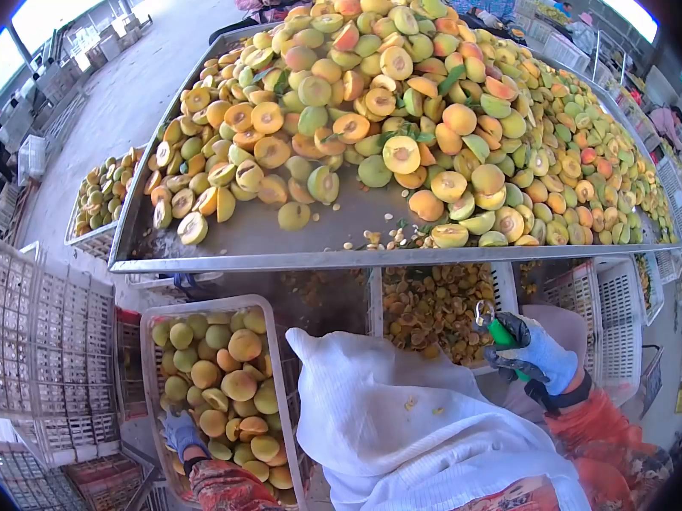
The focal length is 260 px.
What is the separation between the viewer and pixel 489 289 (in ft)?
1.983

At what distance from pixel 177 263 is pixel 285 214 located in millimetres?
211

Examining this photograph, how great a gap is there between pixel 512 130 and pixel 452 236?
0.292 meters

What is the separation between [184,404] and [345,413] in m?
0.396

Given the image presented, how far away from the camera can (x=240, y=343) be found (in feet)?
1.570

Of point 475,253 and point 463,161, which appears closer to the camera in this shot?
point 475,253

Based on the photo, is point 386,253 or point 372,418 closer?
point 372,418

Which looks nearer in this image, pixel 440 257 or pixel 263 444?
pixel 440 257

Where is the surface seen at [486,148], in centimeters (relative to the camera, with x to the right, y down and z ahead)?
(27.0, -19.9, 40.3)

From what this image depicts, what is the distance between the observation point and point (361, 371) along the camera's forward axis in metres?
0.349

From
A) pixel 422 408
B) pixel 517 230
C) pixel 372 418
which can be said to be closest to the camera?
pixel 372 418

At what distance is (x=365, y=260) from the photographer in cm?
38.7

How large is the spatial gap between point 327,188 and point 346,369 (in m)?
0.302

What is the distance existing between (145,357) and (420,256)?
640mm

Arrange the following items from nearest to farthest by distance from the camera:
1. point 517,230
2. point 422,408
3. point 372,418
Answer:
point 372,418 → point 422,408 → point 517,230

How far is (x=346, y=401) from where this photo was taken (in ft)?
1.005

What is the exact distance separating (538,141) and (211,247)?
77.8cm

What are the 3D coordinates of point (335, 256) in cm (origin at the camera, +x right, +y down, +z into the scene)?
(-0.9, 0.1, 39.2)

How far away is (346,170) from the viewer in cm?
50.4

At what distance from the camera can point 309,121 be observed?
43.2 centimetres

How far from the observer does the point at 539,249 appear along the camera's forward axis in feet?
1.219

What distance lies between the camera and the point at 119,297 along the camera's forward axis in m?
0.836

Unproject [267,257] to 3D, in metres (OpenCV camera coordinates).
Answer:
(-0.112, 0.003, 0.388)
